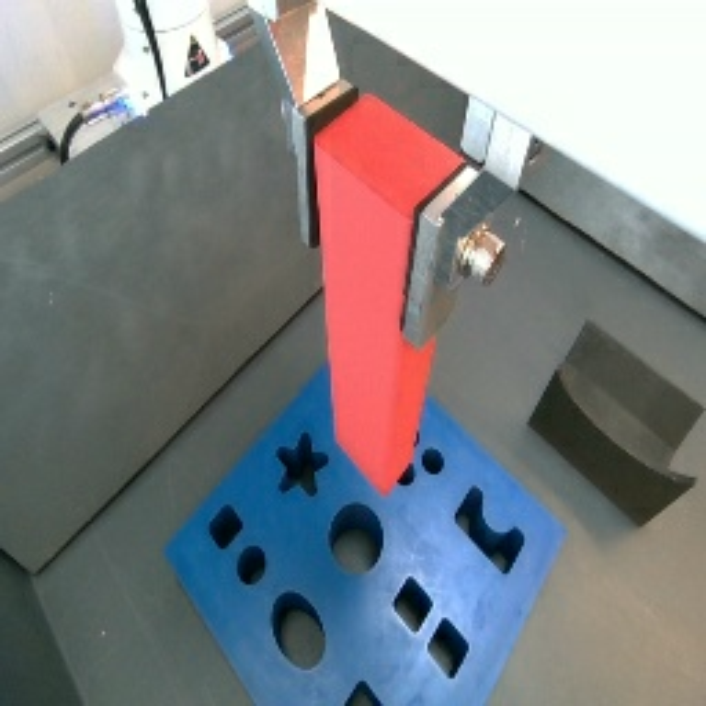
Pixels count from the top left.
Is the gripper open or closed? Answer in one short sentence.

The gripper is closed around a red block.

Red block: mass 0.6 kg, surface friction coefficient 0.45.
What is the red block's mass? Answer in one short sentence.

The red block's mass is 0.6 kg.

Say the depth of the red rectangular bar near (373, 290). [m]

0.140

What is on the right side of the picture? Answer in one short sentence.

It is a dark block with a curved cutout.

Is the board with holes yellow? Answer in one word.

No

